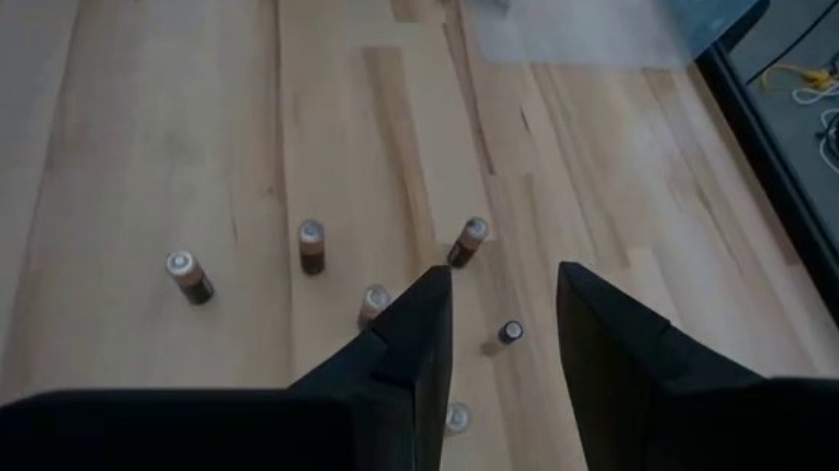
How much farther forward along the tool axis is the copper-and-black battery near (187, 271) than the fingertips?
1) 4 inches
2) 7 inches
1)

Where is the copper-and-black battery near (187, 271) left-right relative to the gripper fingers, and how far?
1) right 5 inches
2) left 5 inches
2)

